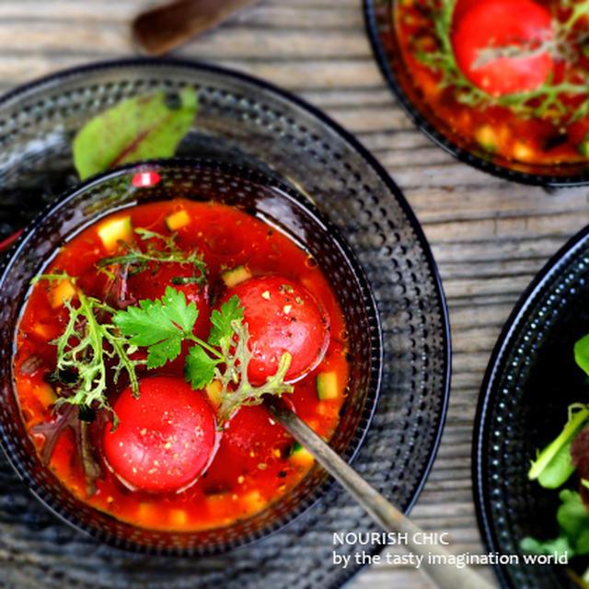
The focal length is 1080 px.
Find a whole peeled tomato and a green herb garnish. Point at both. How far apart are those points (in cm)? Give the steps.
Whole peeled tomato: pixel (160, 435), depth ≈ 33.2 cm
Green herb garnish: pixel (202, 354), depth ≈ 32.8 cm
Offset across the image ≈ 2.8 cm
Depth offset = 33.2 - 32.8 = 0.4 cm
Total distance = √(offset across the image² + depth offset²) = √(2.8² + 0.4²) = 2.8 cm
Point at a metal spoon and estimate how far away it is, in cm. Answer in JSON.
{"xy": [376, 504], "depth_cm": 30.4}
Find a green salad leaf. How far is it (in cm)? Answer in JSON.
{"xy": [91, 351], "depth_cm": 33.5}
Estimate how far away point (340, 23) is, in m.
0.404
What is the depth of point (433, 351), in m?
0.367
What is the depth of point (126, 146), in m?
0.382
